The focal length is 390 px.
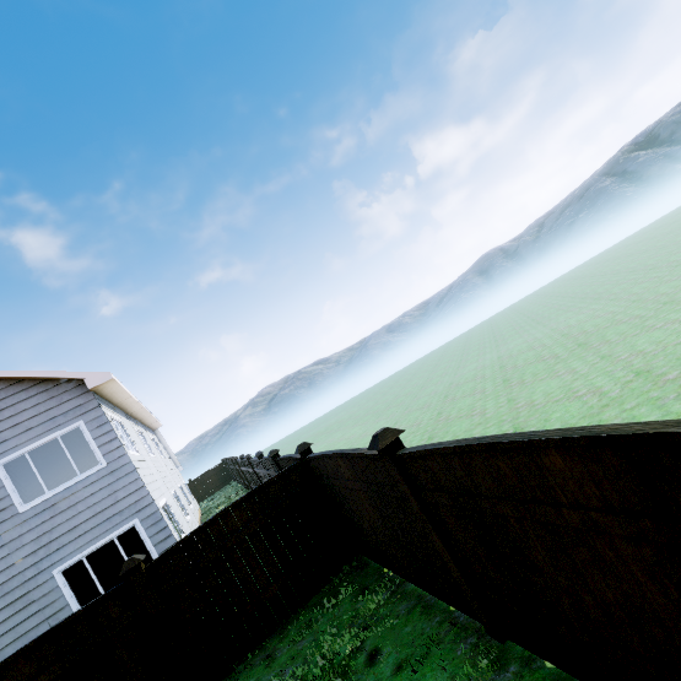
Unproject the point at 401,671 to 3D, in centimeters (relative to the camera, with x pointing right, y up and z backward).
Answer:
(64, -343, -401)

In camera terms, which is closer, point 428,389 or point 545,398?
point 545,398

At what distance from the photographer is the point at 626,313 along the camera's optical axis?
1257 cm

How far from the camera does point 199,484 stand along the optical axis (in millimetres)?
33988

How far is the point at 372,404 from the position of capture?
31254 millimetres

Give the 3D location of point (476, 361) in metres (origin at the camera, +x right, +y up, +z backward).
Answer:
(7.45, -1.18, -21.07)

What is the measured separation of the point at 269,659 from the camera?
18.6 feet

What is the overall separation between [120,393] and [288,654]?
10.1 metres

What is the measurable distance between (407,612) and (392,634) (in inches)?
11.9

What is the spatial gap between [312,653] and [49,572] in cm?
816

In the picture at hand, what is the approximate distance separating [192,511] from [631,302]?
21.3 m

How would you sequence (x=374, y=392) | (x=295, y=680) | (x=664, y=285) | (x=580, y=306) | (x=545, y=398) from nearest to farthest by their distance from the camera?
1. (x=295, y=680)
2. (x=545, y=398)
3. (x=664, y=285)
4. (x=580, y=306)
5. (x=374, y=392)

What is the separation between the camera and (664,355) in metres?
7.44

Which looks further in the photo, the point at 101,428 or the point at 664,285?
the point at 664,285

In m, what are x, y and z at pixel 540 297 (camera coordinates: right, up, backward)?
(17.68, 3.72, -33.86)

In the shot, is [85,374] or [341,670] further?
[85,374]

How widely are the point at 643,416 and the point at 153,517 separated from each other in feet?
37.3

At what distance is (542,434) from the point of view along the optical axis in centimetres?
210

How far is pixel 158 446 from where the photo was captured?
890 inches

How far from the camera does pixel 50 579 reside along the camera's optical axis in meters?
9.73

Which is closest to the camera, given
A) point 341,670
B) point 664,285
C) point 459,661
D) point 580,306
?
point 459,661

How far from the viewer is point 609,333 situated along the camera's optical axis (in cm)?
1156

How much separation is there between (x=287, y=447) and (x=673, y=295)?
33.6 metres
